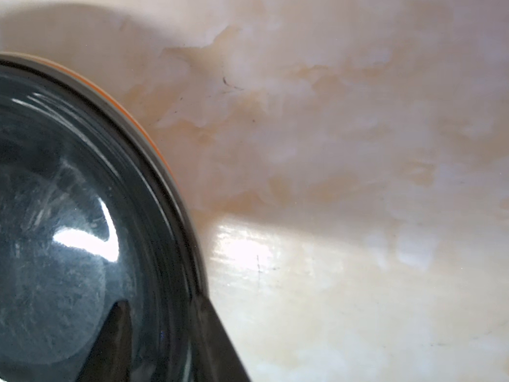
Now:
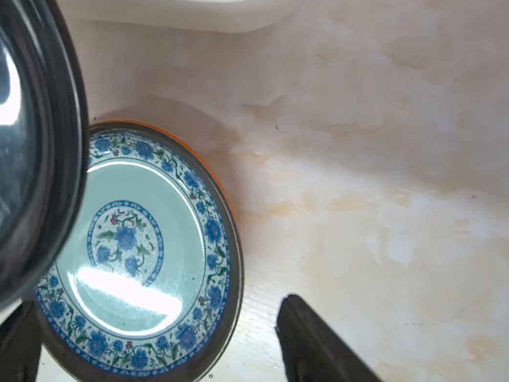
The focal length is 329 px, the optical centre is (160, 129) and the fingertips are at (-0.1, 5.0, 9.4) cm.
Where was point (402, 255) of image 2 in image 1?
[417, 257]
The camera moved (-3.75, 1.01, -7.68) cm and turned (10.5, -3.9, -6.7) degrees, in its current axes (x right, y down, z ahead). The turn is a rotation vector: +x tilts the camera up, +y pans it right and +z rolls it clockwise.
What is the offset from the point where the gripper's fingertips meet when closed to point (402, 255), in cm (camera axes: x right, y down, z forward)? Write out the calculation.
Same point in image 1: (417, 257)
Lens distortion: small
Without the rotation = (417, 257) rotated by (-10.5, 3.9, 6.7) degrees = (463, 381)
Disparity in y = 381 - 255 = 126 px
Pixels from centre = 381 - 129 = 252 px
Depth = (focal length * move down - pixels from centre * move ahead) / disparity = (329 * 1.01 - 252 * (-7.68)) / 126 = (332.29 - (-1935.36)) / 126 = 2267.65 / 126 = 18.0 cm
Right of the camera ≈ 13.3 cm
Down from the camera ≈ 6.5 cm
Offset = (right, down, depth) - fingertips = (13.3, 6.5, 18.0) - (-0.1, 5.0, 9.4) = (13.4, 1.5, 8.6) cm
If I closed now, would that point be between the fingertips? no
